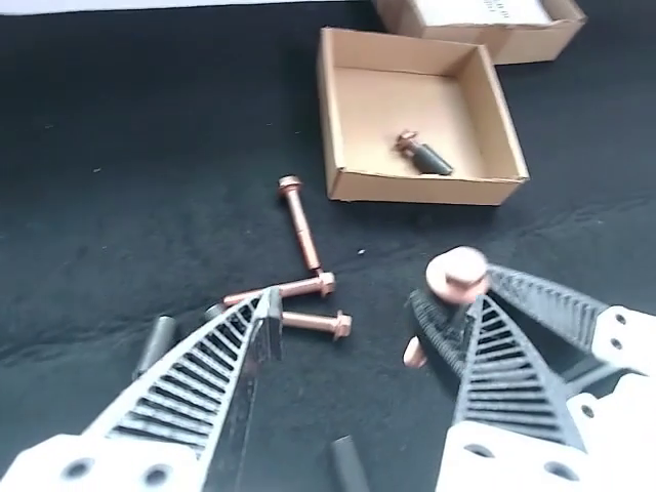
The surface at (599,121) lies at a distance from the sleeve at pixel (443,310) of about 0.401 m.
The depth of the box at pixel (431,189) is 0.348 m.
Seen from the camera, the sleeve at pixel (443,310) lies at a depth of 0.158 m.
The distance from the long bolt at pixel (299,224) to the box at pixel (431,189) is 0.102 m.
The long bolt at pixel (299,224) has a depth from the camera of 0.341 m.
